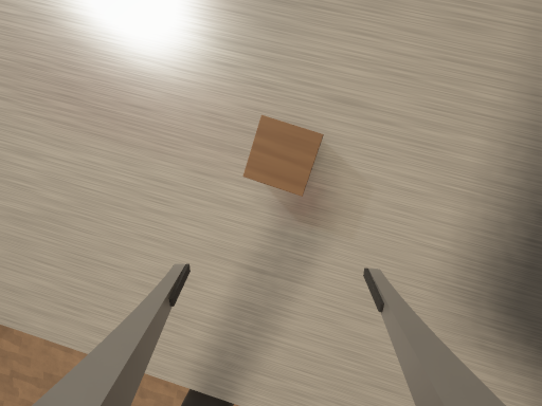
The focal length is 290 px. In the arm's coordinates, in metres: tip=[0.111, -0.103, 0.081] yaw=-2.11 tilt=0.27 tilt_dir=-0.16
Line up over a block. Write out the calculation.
Block: at (283, 155)
Spot straight below the gripper: (294, 209)
Error right in the picture ~ -0.008 m
Error up in the picture ~ 0.050 m
Picture right, in the arm's axes = (cos(yaw), sin(yaw)) = (cos(-2.11), sin(-2.11)) = (-0.513, -0.858)
Picture up, in the arm's axes = (-sin(yaw), cos(yaw)) = (0.858, -0.513)
Move = error right * picture right + error up * picture up = -0.008 * (-0.513, -0.858) + 0.050 * (0.858, -0.513) = (0.047, -0.019) m
New position = tip + move = (0.111, -0.103) + (0.047, -0.019) = (0.158, -0.122) m
Length of the move = sqrt(0.047**2 + (-0.019)**2) = 0.051 m
Lined up already (within 0.02 m)? 0.051 >= 0.02, so no
